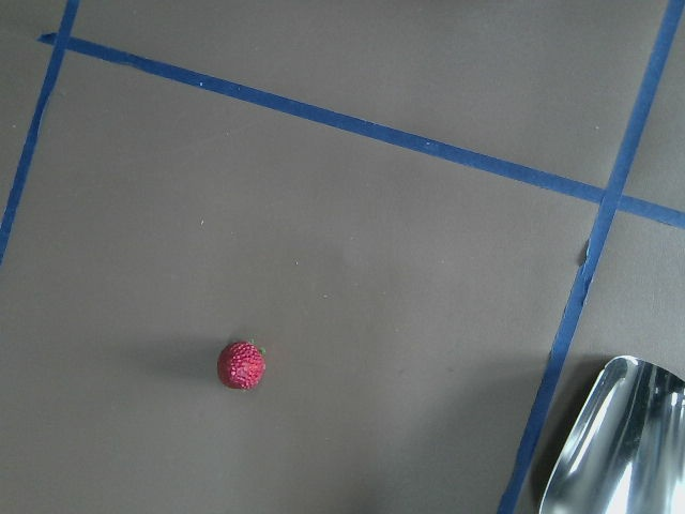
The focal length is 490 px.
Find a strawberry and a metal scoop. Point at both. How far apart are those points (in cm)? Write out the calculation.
Strawberry: at (241, 366), depth ≈ 31.6 cm
Metal scoop: at (622, 459), depth ≈ 30.1 cm
Difference in the image plane ≈ 24.1 cm
Depth difference = 31.6 - 30.1 = 1.5 cm
Total distance = √(difference in the image plane² + depth difference²) = √(24.1² + 1.5²) = 24.1 cm
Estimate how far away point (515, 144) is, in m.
0.32
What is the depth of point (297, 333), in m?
0.34
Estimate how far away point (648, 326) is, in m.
0.32
